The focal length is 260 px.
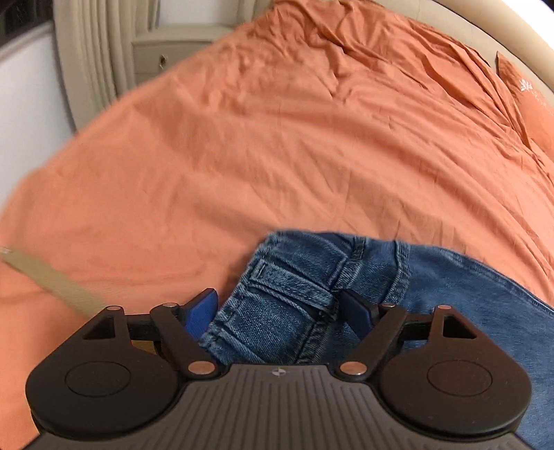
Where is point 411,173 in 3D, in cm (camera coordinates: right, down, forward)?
(16.2, -7.2, 27.1)

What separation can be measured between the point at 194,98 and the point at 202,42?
77.9 cm

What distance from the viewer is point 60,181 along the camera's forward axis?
182 millimetres

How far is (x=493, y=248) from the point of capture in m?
0.230

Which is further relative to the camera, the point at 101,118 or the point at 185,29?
the point at 185,29

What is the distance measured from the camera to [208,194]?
8.07 inches

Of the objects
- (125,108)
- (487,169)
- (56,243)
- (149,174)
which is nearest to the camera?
(56,243)

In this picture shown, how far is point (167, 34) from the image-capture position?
0.823 m

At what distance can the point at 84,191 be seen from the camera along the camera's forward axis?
183 mm

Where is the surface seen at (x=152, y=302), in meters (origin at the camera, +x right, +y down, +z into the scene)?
(-0.078, 0.043, 0.147)

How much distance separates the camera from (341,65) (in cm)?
46.2

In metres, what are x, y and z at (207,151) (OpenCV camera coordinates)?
(-0.065, -0.079, 0.232)

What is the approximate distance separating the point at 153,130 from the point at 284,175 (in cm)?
15.2

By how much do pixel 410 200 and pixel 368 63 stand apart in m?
0.500

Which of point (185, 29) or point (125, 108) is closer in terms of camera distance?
point (125, 108)

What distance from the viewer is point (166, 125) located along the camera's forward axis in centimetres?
24.8

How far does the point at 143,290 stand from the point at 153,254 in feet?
0.091

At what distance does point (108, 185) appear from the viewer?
192mm

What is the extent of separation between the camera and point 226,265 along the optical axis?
17.3 centimetres

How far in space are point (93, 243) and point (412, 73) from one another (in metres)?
0.785

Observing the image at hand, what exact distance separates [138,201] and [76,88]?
96.3 cm

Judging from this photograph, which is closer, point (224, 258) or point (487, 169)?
point (224, 258)

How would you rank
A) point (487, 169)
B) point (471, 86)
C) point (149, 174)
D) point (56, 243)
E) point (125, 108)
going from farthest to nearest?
point (471, 86) → point (487, 169) → point (125, 108) → point (149, 174) → point (56, 243)
